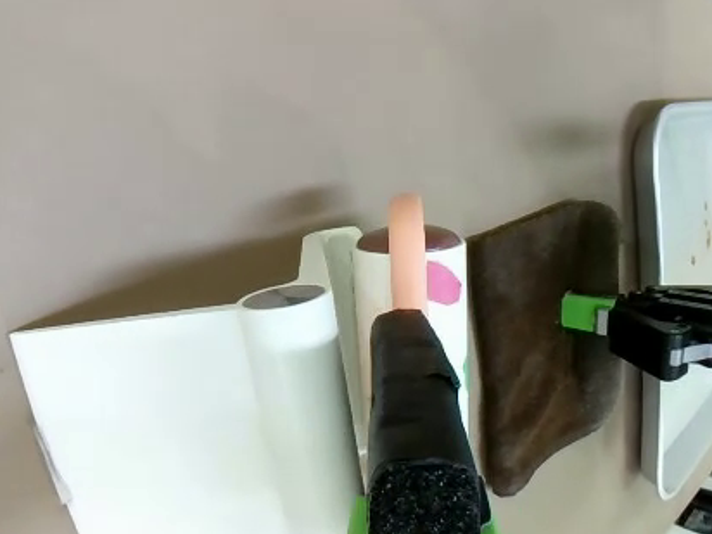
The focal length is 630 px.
<question>Depth estimate for point (375, 182), please.</question>
<answer>11.2 inches</answer>
<question>From where this photo was taken, how far away is point (69, 289)?</question>
<answer>7.8 inches</answer>
<question>What's the 3D distance the stand at pixel (178, 443) to point (279, 469)?</question>
<answer>1.4 inches</answer>
<question>What depth would a depth sensor at the camera report for the stand at pixel (178, 443)?</question>
<answer>7.2 inches</answer>
<question>Find the distance between point (189, 512) and the camera.</question>
<answer>7.5 inches</answer>
